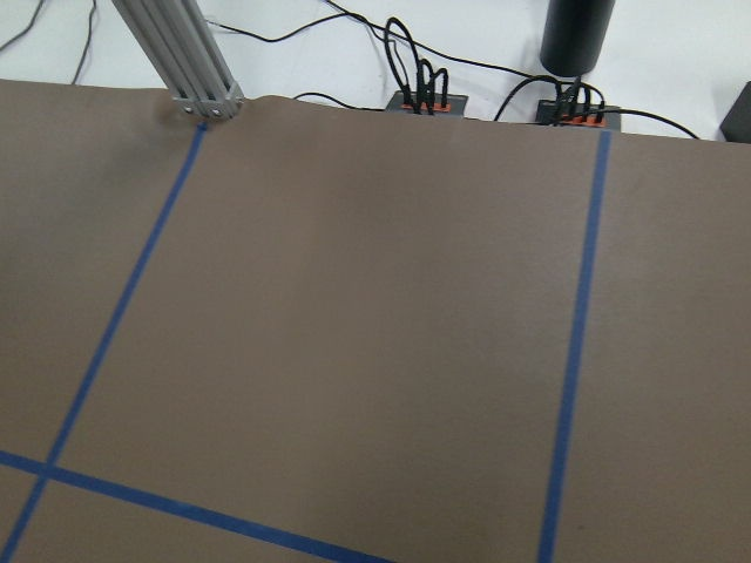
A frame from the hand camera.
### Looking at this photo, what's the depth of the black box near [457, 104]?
Somewhere near 64.0 centimetres.

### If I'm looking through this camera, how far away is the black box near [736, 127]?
57.3 centimetres.

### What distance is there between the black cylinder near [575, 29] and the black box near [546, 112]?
Best guess: 9.8 centimetres.

